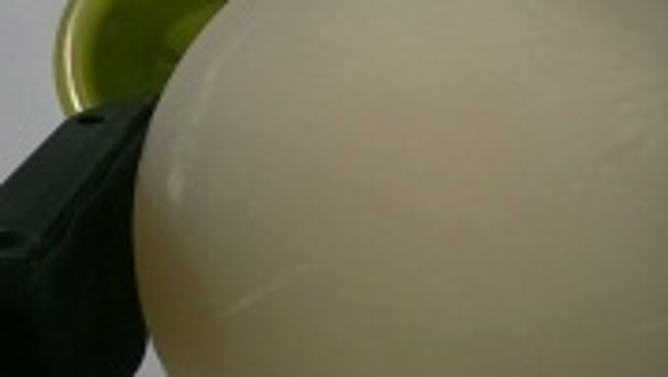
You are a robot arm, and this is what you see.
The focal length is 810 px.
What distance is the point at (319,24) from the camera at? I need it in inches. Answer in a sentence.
Looking through the camera, the point at (319,24) is about 3.0 inches away.
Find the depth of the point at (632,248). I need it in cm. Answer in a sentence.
In this image, the depth of the point at (632,248) is roughly 7.4 centimeters.
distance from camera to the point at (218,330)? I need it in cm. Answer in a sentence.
The camera is separated from the point at (218,330) by 8.0 centimeters.
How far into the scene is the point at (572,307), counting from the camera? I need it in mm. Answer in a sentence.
Seen from the camera, the point at (572,307) lies at a depth of 74 millimeters.
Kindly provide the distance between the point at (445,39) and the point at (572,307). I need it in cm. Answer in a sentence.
The vector from the point at (445,39) to the point at (572,307) has a length of 2.7 centimeters.
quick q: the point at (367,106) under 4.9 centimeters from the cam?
no
